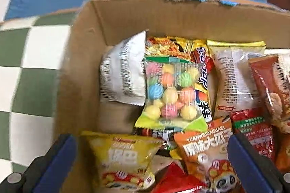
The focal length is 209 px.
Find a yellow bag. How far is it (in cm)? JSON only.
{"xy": [122, 158], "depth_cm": 19.4}
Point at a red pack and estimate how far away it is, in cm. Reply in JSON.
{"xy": [173, 189], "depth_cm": 19.6}
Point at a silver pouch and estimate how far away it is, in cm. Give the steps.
Location: (122, 73)
Edge pixels: (122, 103), (123, 40)
Size in the image = sqrt((123 - 122)^2 + (103 - 40)^2) = 63 px
Physical size: about 7.4 cm
Distance = focal length * physical size / size in the image = 209 * 7.4 / 63 = 24.5 cm
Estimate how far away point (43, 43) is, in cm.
28.8
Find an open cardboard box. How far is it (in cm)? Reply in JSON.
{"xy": [88, 56], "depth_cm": 23.2}
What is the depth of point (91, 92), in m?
0.238
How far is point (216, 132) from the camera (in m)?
0.230
